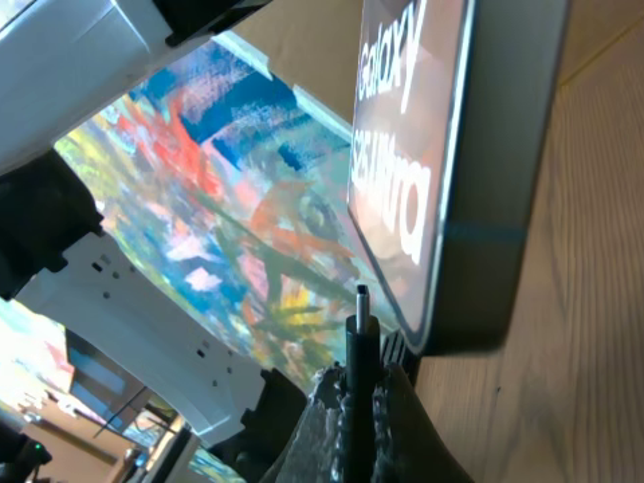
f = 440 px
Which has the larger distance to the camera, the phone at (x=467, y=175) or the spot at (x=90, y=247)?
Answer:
The spot at (x=90, y=247)
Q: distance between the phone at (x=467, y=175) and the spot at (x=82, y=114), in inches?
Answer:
11.1 inches
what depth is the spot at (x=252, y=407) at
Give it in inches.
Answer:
14.9 inches
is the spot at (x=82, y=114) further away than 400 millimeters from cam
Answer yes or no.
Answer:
No
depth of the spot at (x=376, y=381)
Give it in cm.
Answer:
8.4 centimeters
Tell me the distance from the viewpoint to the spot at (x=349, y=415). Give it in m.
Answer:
0.073 meters
